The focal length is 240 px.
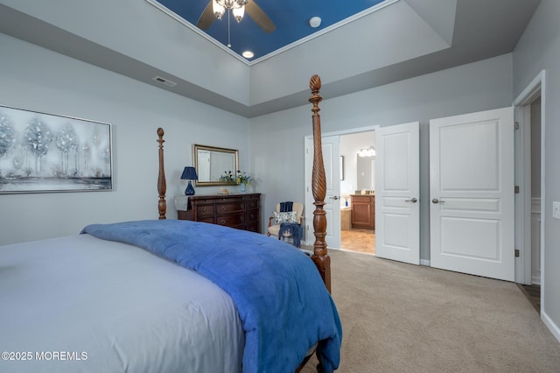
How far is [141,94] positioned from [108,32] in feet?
3.06

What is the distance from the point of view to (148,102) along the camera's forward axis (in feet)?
12.0

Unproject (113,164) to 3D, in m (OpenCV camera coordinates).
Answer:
(-2.30, -0.31, 3.27)

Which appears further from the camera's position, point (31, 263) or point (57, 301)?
point (31, 263)

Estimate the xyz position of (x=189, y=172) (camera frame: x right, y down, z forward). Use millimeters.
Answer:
(-1492, -223, 3900)

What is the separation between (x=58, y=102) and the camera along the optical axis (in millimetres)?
2818

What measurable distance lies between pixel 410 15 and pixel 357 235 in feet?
14.0

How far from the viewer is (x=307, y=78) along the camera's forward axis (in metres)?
3.82

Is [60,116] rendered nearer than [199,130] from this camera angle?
Yes

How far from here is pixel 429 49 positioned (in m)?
2.89

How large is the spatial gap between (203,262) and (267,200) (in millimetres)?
4044

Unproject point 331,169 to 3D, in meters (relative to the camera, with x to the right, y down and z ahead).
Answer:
(0.94, -0.31, 4.36)

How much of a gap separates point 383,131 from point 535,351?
287 centimetres

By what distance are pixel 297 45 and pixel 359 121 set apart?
5.27 ft

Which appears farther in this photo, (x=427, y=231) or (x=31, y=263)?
(x=427, y=231)

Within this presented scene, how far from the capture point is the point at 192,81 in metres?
3.61

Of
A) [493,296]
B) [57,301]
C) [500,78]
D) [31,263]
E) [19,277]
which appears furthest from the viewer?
[500,78]

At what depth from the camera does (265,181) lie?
204 inches

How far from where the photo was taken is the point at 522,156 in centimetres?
279

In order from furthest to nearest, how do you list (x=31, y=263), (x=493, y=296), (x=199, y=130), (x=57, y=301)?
(x=199, y=130) → (x=493, y=296) → (x=31, y=263) → (x=57, y=301)

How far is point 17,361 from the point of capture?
1.83 feet

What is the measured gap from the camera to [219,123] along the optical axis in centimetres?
472

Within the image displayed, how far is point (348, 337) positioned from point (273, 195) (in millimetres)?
3436
